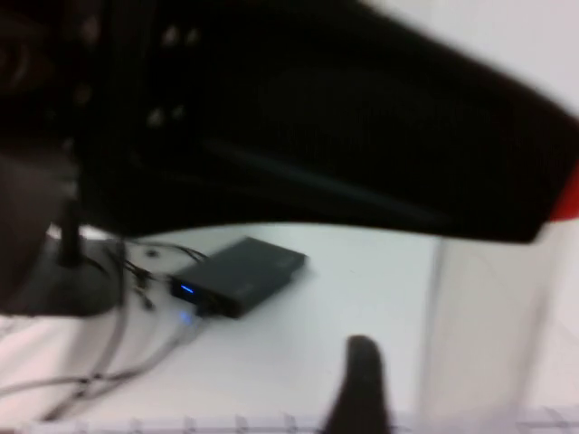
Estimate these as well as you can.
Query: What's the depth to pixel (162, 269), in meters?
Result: 0.684
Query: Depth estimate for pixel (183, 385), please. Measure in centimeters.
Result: 47.2
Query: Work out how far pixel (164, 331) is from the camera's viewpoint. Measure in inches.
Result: 21.8
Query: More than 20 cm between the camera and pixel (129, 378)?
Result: yes
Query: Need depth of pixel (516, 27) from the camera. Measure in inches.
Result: 27.7
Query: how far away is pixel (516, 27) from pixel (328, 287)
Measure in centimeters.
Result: 41.0
